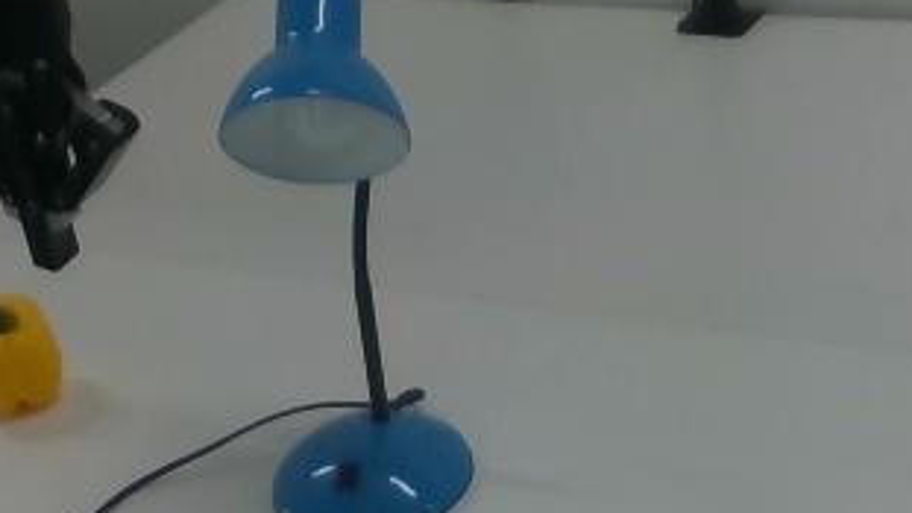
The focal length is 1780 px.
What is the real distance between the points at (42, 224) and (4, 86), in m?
0.079
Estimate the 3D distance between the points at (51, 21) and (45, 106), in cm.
4.2
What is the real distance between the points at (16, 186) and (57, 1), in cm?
10.5
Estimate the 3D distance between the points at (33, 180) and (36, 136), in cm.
2.7
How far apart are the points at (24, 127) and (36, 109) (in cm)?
1.1
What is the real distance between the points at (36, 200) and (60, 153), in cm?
2.6
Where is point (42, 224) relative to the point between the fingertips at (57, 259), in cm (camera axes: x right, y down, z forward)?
0.0, -1.5, -2.8
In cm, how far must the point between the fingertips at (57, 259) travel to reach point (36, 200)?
4.8
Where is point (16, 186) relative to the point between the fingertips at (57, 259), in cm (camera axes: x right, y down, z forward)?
-1.0, -3.3, -3.9
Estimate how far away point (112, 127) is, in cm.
83.3
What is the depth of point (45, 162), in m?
0.862
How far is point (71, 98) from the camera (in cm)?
83.0
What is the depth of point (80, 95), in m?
0.833
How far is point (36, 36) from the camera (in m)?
0.805
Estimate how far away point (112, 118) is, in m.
0.836
